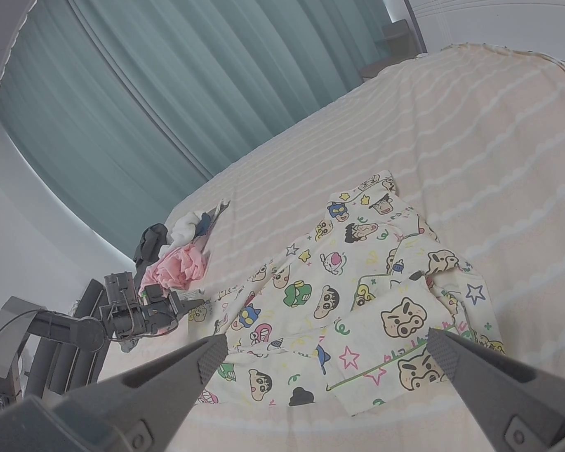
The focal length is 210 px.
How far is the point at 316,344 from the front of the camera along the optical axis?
242mm

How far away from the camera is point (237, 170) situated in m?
1.184

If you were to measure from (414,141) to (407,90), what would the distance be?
26.5 cm

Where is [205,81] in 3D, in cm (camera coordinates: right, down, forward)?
(-55.4, -96.5, 126.6)

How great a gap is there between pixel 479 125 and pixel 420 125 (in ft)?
0.515

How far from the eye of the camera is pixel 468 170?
27.6 centimetres

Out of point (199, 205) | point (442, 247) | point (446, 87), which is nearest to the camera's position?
point (442, 247)

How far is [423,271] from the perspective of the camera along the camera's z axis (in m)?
0.209

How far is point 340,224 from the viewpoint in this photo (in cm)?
38.7

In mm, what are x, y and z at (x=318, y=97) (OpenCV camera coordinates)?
(223, -889, 1334)

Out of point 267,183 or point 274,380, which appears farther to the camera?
point 267,183

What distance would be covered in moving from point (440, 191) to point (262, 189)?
0.590 meters

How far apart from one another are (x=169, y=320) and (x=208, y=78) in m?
1.481

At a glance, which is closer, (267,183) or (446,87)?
(446,87)

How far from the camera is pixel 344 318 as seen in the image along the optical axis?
0.793 feet

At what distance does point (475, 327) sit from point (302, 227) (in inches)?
14.54

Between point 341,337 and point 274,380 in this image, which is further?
point 274,380

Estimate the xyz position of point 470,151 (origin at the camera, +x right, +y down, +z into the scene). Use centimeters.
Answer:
(34.0, -14.2, 28.7)

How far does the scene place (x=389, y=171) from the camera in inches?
16.37

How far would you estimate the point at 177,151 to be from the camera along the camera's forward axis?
1.570m

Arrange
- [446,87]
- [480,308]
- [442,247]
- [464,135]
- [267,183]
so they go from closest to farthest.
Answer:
[480,308], [442,247], [464,135], [446,87], [267,183]

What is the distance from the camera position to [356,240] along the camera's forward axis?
0.338 m

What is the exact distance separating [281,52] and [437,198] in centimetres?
139.5
